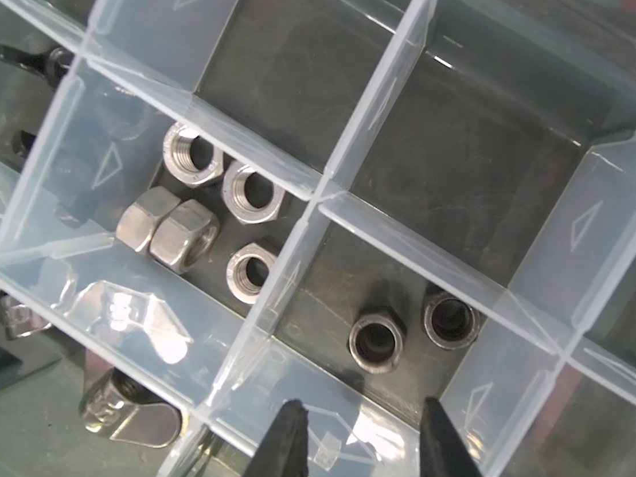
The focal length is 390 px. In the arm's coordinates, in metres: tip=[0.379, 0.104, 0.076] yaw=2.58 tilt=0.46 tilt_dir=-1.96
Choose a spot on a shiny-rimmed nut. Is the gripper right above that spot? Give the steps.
Shiny-rimmed nut: pixel (253, 259)
Where the gripper would land: (378, 349)
Offset right in the image ≈ -0.052 m
Offset up in the image ≈ 0.031 m
Image right, in the arm's axes = (cos(yaw), sin(yaw)) = (cos(2.58), sin(2.58)) = (-0.846, 0.533)
Image up, in the arm's axes = (-sin(yaw), cos(yaw)) = (-0.533, -0.846)
Move = offset right × image right + offset up × image up = -0.052 × (-0.846, 0.533) + 0.031 × (-0.533, -0.846) = (0.027, -0.054) m
Goal = tip + move = (0.379, 0.104) + (0.027, -0.054) = (0.406, 0.050) m
Length of the move = √(0.027² + (-0.054)²) = 0.060 m
Lined up (within 0.02 m)? 0.060 ≥ 0.02, so no
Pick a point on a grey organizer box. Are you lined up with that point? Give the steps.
Grey organizer box: pixel (210, 358)
Where the gripper would land: (378, 349)
Offset right in the image ≈ -0.054 m
Offset up in the image ≈ 0.005 m (measured parallel to the ground, though from here the point appears below the landing spot)
Image right, in the arm's axes = (cos(yaw), sin(yaw)) = (cos(2.58), sin(2.58)) = (-0.846, 0.533)
Image up, in the arm's axes = (-sin(yaw), cos(yaw)) = (-0.533, -0.846)
Move = offset right × image right + offset up × image up = -0.054 × (-0.846, 0.533) + 0.005 × (-0.533, -0.846) = (0.043, -0.033) m
Goal = tip + move = (0.379, 0.104) + (0.043, -0.033) = (0.422, 0.071) m
Length of the move = √(0.043² + (-0.033)²) = 0.054 m
Lined up (within 0.02 m)? 0.054 ≥ 0.02, so no
